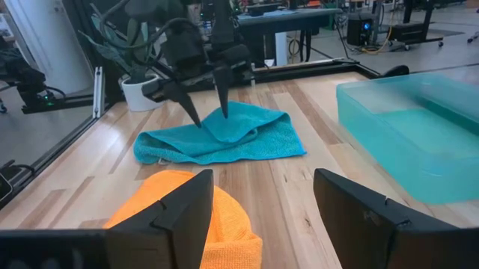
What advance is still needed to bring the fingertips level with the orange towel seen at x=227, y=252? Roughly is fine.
6 cm.
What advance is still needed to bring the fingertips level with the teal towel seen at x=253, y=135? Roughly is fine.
31 cm.
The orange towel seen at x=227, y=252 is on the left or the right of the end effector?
Left.
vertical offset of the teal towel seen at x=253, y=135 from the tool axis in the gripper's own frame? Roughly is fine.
Down by 10 cm.
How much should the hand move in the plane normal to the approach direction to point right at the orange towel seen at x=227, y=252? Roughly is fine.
Left by 2 cm; down by 11 cm.
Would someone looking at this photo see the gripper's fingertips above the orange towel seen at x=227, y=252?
Yes.
